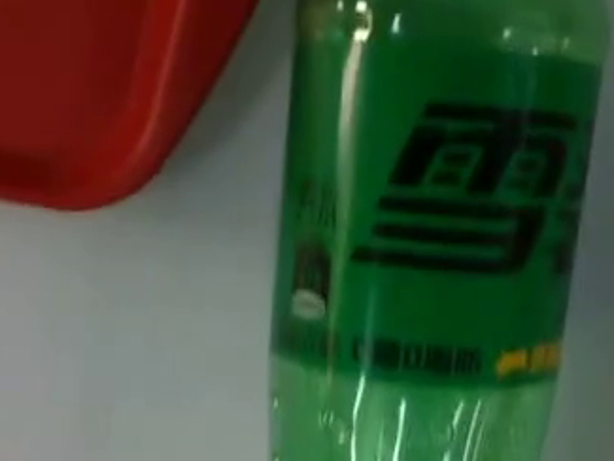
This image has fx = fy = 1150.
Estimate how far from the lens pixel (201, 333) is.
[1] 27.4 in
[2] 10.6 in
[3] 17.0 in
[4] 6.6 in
2
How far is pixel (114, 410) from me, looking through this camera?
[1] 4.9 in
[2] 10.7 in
2
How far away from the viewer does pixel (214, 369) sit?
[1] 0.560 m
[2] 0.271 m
2
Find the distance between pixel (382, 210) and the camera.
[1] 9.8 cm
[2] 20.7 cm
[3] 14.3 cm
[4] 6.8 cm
2
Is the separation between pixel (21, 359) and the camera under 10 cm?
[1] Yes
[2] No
2
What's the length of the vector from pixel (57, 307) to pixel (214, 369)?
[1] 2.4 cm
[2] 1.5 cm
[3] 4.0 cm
3
